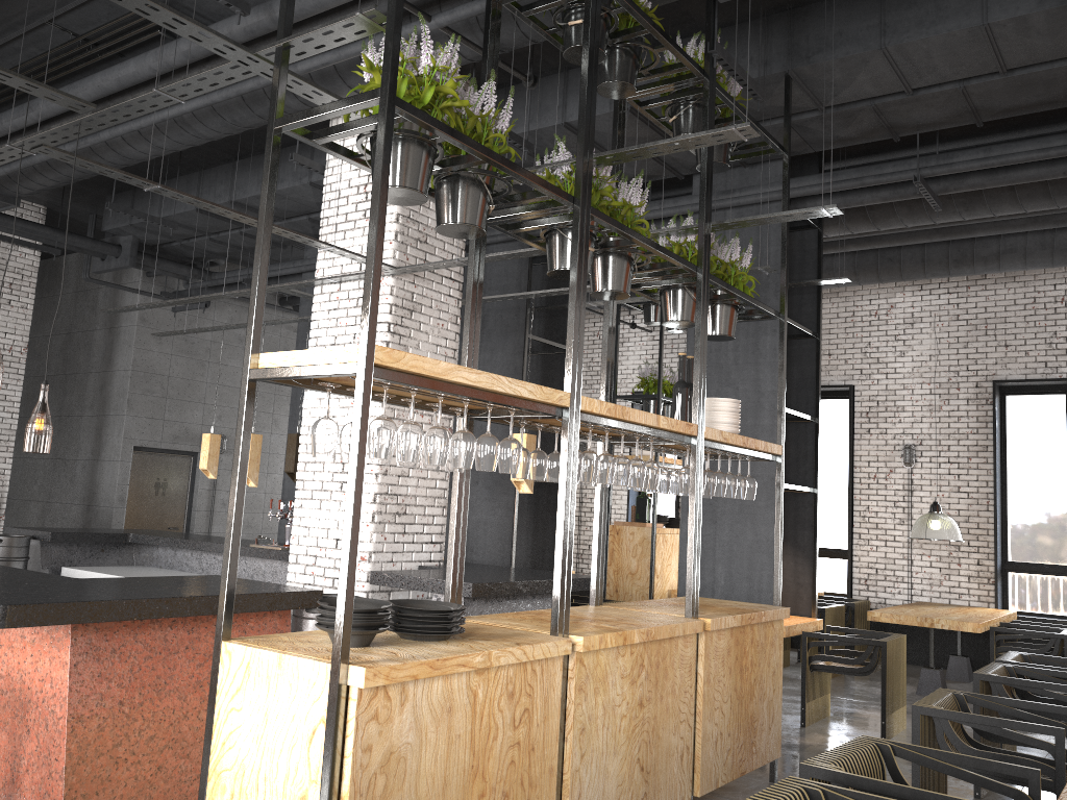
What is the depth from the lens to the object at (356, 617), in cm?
320.8
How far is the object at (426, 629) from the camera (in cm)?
347.1
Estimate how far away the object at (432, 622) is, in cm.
347.4
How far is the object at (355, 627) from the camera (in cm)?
320.4
